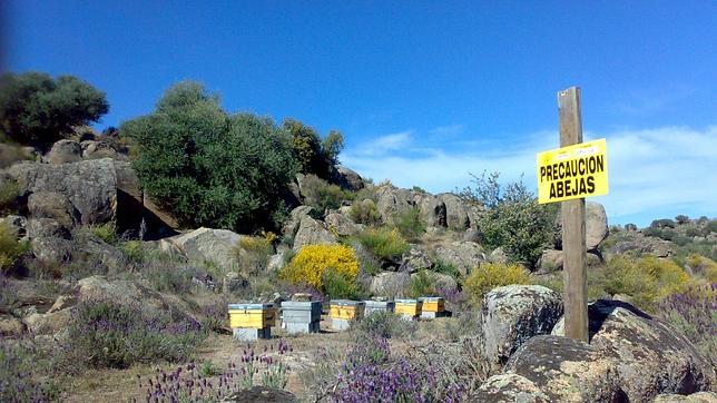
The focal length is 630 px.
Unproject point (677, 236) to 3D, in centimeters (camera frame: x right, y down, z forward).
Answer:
(2338, 257, 4625)

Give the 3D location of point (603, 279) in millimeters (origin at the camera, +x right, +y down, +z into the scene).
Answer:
(6966, 2227, 17906)

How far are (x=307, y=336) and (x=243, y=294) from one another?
5.02 metres

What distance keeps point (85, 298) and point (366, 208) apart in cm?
2570

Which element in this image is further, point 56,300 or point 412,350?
point 56,300

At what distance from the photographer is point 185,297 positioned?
14.7m

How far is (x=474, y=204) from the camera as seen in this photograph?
3106cm

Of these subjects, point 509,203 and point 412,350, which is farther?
point 509,203

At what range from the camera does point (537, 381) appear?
186 inches

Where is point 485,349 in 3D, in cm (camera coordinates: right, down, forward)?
(138, 159, 682)

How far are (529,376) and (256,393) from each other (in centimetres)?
205

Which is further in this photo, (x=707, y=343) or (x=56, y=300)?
(x=56, y=300)

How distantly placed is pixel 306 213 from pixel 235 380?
72.5ft

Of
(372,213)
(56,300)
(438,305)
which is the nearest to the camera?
(56,300)

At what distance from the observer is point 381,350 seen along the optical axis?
690 centimetres

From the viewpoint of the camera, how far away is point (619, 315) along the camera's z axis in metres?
6.36

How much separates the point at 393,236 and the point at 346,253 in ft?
17.9

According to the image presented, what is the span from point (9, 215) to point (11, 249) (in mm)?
3665

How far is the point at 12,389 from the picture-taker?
19.0 feet

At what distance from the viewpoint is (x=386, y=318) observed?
39.9 feet

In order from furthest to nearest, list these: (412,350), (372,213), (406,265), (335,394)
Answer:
1. (372,213)
2. (406,265)
3. (412,350)
4. (335,394)

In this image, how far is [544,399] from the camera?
4.50 meters

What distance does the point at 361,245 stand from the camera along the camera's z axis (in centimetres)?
2430
